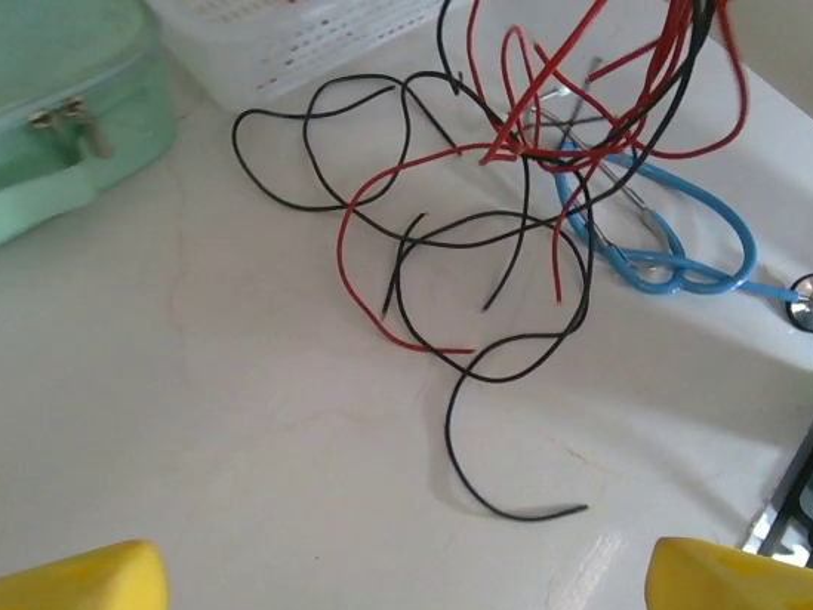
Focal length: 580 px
> Bucketing x into two bins where bin 0 is the left half, which does the part of the white basket at (252,51) fall in, column 1 or column 0?
column 0
> If the gripper needs to reach the green pouch at (48,99), does it go right or left from the camera's viewpoint?
left
> Swiping the green pouch at (48,99) toward the gripper: right or left, from the camera's view?
right
